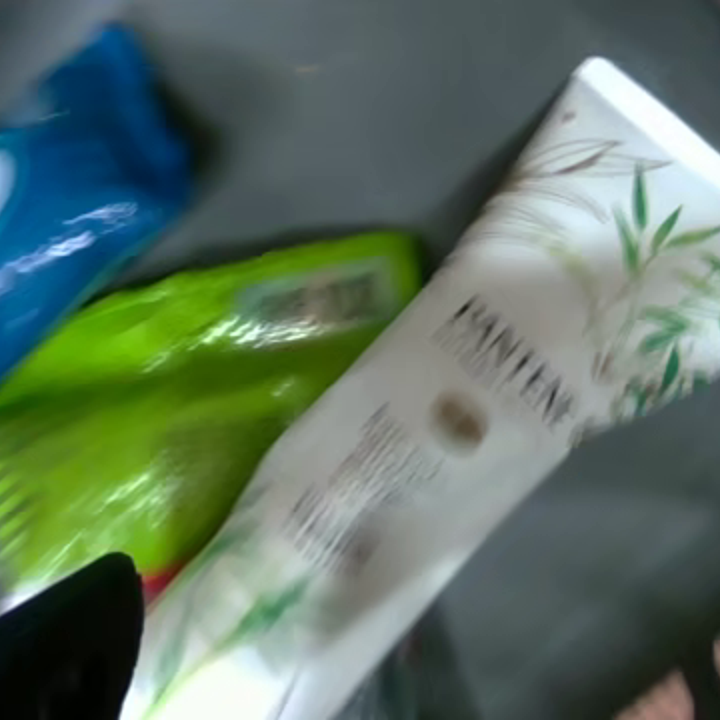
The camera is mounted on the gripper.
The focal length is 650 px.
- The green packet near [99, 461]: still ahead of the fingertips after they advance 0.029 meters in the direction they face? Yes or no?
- yes
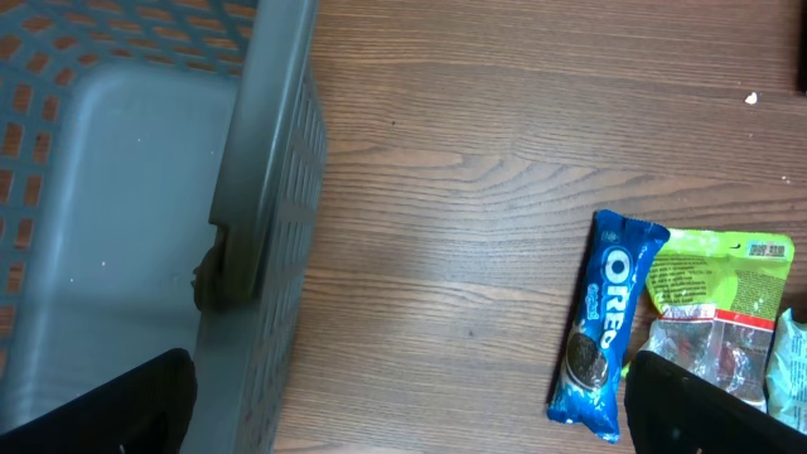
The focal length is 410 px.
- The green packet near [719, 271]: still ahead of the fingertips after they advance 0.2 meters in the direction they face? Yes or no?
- yes
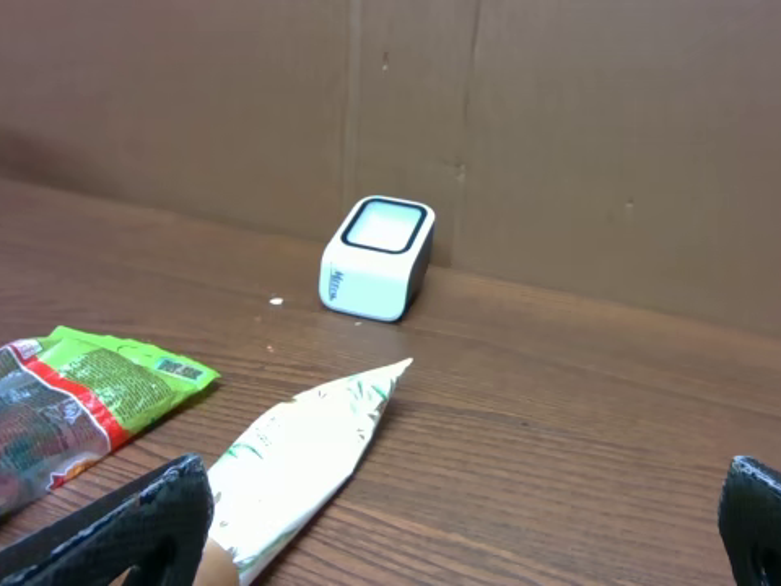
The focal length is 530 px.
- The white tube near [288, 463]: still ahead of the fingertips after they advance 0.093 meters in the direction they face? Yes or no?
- yes
